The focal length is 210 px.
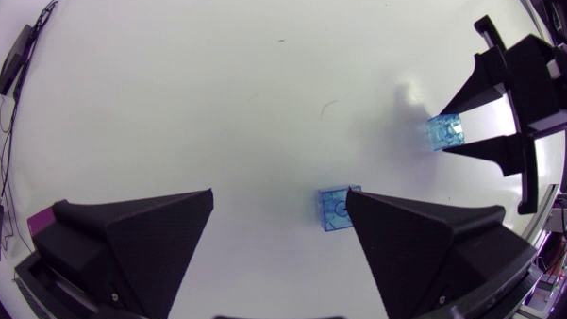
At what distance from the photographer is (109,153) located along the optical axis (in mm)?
177

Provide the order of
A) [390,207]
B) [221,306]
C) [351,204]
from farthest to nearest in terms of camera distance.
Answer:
[221,306] > [351,204] > [390,207]

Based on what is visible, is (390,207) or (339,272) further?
(339,272)

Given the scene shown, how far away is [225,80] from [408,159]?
7.34 inches

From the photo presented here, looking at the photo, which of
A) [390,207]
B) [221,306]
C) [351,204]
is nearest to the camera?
[390,207]

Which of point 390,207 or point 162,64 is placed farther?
point 162,64

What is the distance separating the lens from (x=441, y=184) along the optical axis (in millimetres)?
179

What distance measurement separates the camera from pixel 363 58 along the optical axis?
18.3 cm

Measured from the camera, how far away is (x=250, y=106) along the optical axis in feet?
0.591

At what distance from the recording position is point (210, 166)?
0.583 ft

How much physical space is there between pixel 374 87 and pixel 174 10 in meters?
0.241

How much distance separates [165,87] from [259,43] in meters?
0.103

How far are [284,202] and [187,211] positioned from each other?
0.104m

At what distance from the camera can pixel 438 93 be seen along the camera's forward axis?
0.600 feet

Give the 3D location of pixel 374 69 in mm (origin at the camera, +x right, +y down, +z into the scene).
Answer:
(89, -86, 183)

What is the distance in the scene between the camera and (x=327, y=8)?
0.185 metres

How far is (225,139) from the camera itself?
179 millimetres

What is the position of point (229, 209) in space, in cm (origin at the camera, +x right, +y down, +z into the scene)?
(-4.6, 4.3, 17.7)

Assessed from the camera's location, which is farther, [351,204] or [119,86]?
[119,86]

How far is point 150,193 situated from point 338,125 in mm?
186

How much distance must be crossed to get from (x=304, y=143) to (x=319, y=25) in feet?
0.404

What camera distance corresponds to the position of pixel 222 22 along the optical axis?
0.183m

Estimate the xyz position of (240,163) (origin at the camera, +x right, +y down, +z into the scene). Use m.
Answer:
(-0.036, 0.004, 0.178)
